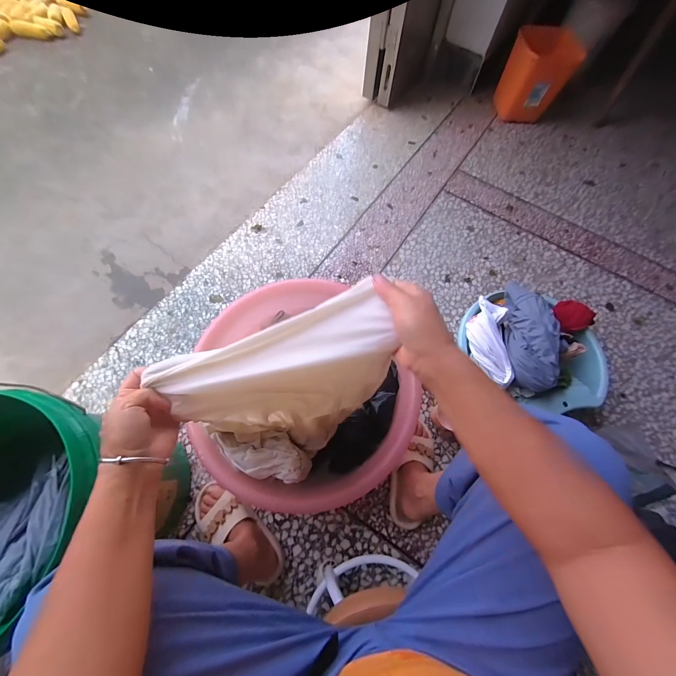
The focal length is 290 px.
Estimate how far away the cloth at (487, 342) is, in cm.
67.4
